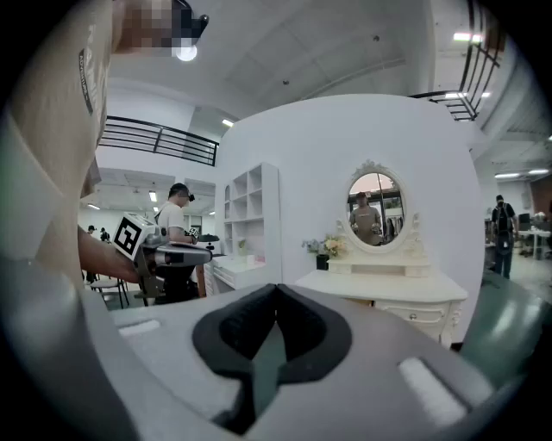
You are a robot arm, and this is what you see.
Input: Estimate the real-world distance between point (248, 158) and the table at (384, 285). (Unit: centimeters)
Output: 245cm
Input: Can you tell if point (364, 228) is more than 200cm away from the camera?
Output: nope
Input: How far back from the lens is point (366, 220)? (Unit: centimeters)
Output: 97cm
